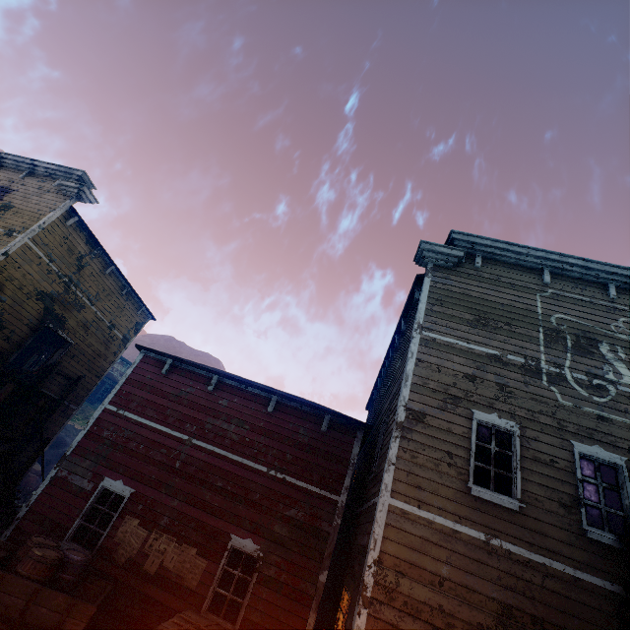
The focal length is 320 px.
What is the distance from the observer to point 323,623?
33.0ft

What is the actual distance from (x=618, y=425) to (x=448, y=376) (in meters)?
3.60

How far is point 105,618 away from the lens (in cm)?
712

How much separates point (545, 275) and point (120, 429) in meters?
13.5

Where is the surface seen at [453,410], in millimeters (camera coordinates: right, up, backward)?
(3068, -2129, -6988)

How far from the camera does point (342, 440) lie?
9.41 metres

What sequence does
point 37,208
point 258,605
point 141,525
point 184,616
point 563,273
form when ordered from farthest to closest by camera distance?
point 37,208
point 563,273
point 141,525
point 258,605
point 184,616

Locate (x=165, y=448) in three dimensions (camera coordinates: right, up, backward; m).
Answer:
(-4.41, -3.94, -9.31)

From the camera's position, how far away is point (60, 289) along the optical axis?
13570mm

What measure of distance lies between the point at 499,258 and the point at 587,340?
3122mm

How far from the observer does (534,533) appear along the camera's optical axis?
18.8ft

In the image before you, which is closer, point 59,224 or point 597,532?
point 597,532

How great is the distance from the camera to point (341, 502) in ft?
27.8

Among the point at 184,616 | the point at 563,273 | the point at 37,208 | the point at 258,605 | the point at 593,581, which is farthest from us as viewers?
the point at 37,208

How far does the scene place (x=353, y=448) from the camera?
30.4 ft

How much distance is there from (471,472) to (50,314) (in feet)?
53.7

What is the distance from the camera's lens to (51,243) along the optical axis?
12.7 meters

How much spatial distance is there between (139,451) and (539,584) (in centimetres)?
979

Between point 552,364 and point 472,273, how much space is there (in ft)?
10.5

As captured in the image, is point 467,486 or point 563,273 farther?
point 563,273

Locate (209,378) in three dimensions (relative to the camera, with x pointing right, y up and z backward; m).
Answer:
(-3.55, -2.13, -10.56)

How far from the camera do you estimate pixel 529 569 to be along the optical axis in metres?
5.42
